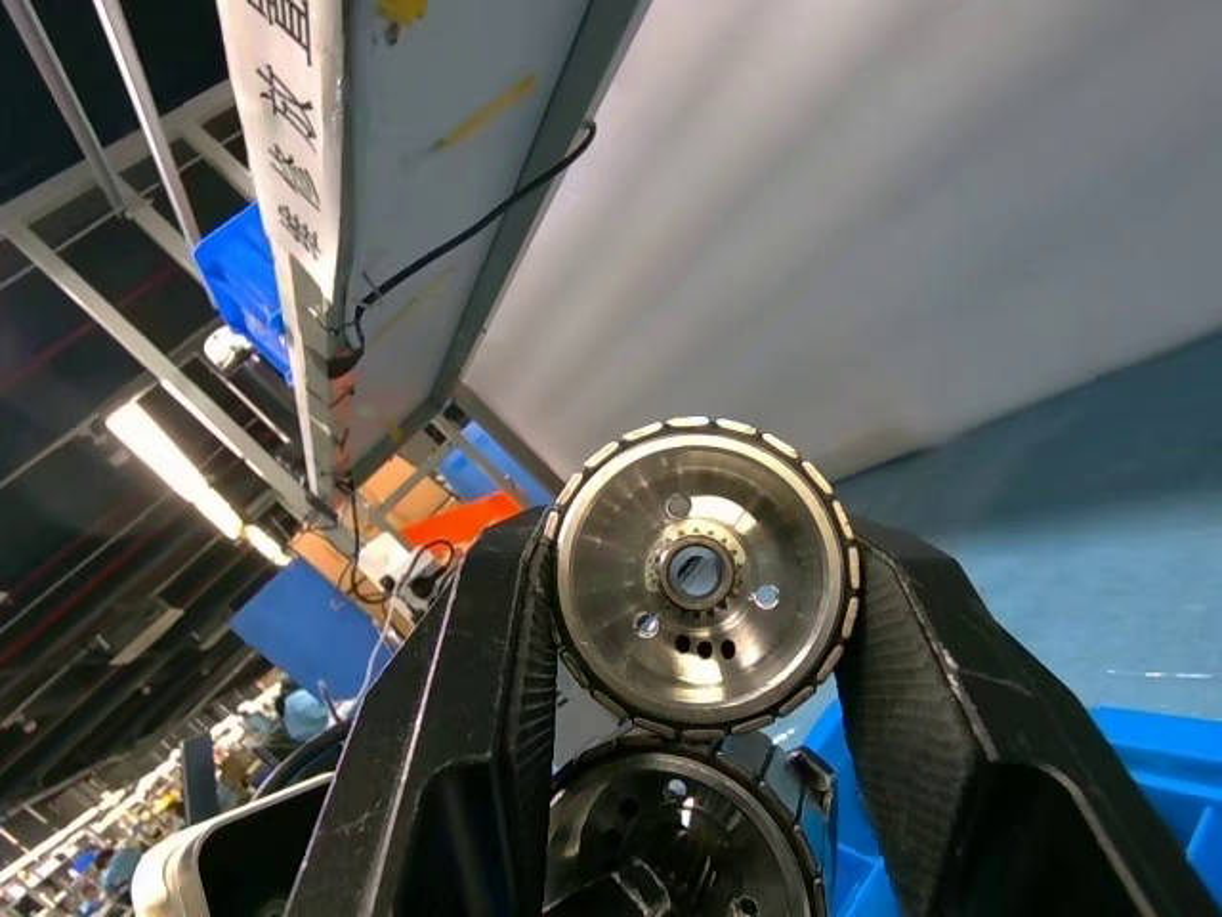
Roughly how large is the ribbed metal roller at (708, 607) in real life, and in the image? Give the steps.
True span ≈ 3.7 cm
Edges: (691, 419), (721, 735)
Span in pixels = sqrt((721 - 691)^2 + (735 - 419)^2) = 317 px
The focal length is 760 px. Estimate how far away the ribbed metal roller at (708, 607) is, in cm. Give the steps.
Distance = focal length * true span / span in pixels = 760 * 3.7 / 317 = 8.9 cm
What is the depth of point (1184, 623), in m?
0.333
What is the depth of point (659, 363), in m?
0.891
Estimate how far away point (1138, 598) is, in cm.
36.2
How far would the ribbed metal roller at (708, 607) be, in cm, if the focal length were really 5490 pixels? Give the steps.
Distance = focal length * true span / span in pixels = 5490 * 3.7 / 317 = 64.1 cm
